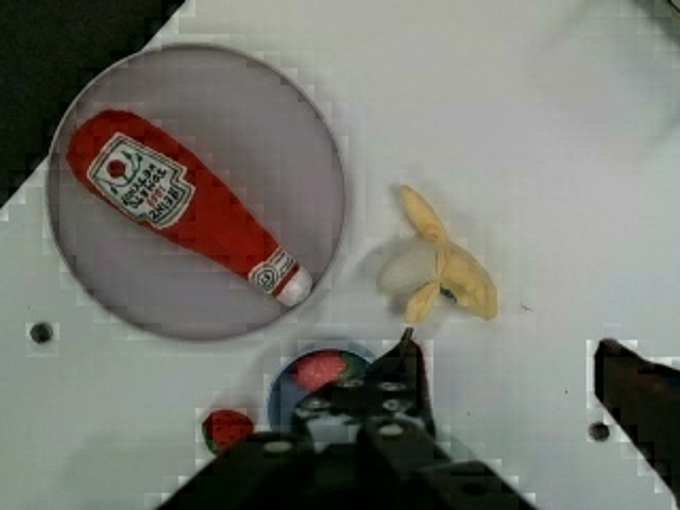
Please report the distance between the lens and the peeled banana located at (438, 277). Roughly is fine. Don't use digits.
Five hundred sixty-two millimetres
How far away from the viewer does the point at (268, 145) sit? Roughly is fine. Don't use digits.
Five hundred sixty-eight millimetres
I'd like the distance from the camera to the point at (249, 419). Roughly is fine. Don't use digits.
Five hundred eighty-three millimetres
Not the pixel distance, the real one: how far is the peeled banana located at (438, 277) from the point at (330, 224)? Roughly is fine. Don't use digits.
One hundred six millimetres
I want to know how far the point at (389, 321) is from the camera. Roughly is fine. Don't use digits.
Five hundred seventy-nine millimetres
